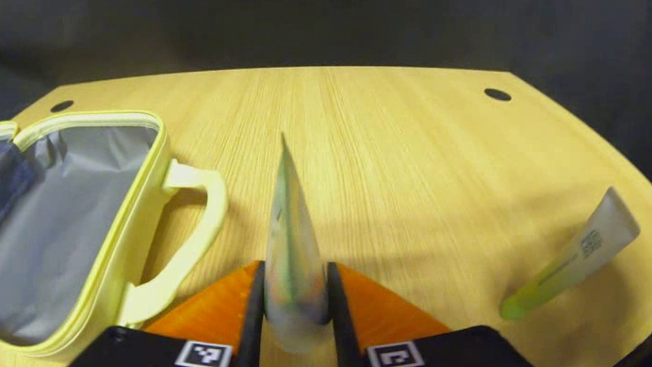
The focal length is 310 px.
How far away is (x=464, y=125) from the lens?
0.41 m

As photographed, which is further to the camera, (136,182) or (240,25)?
(240,25)

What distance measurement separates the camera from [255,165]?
1.083 feet

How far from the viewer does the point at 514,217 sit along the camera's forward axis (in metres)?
0.27

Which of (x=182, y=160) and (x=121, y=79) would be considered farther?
(x=121, y=79)

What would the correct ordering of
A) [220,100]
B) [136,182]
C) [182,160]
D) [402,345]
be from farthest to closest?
1. [220,100]
2. [182,160]
3. [136,182]
4. [402,345]

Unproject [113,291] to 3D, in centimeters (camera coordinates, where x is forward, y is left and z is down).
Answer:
(13.4, 11.8, 7.9)

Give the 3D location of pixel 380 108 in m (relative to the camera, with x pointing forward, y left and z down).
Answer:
(0.445, -0.085, -0.129)

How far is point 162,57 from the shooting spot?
0.51m

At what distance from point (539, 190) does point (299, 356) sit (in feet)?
1.06

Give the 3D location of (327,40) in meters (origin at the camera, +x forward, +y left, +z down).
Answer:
(0.516, -0.008, -0.308)

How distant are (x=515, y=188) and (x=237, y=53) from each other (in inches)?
21.44

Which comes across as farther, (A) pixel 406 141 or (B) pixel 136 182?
(A) pixel 406 141

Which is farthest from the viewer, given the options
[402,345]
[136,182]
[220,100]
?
[220,100]

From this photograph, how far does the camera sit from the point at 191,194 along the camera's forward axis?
281 millimetres

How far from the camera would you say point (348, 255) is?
24.3 centimetres

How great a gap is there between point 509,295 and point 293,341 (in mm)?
194

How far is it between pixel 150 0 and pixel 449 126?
585mm

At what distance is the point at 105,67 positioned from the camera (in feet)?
1.64

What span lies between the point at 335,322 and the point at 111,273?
128mm

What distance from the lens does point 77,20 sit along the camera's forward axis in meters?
0.38

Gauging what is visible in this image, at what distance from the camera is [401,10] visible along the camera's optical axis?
467mm

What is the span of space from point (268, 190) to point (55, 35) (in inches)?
26.50
